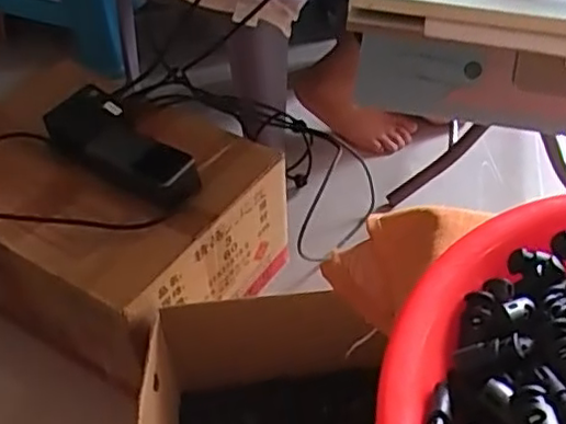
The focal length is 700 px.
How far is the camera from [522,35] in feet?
1.62

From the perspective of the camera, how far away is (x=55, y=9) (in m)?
1.23

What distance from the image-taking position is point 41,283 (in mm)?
765

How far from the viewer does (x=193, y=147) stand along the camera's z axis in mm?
893

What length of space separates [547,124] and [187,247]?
38.3 centimetres

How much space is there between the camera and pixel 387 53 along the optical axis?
23.22 inches

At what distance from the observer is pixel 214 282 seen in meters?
0.82

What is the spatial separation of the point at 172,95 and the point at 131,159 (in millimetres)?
201

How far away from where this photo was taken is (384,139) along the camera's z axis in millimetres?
1160

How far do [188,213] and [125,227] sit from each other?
70 mm

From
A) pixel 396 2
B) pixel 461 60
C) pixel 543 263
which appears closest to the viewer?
pixel 543 263

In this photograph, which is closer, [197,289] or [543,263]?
[543,263]

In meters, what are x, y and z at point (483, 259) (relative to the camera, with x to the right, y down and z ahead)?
(0.094, 0.022, 0.322)

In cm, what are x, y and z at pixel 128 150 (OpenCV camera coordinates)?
(-16.8, -6.8, 78.3)

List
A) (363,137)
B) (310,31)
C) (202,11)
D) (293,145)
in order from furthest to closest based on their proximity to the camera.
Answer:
(310,31) > (363,137) > (293,145) > (202,11)

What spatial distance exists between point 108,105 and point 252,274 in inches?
10.74

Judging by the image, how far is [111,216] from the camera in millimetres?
787

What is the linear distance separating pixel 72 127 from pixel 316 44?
0.64m

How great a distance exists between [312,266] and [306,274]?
13 mm

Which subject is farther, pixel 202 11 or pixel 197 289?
pixel 202 11

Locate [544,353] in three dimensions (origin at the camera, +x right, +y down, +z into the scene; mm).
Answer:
(105, 57, 274)

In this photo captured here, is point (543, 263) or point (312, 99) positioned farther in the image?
point (312, 99)

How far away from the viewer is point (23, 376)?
121.8 cm
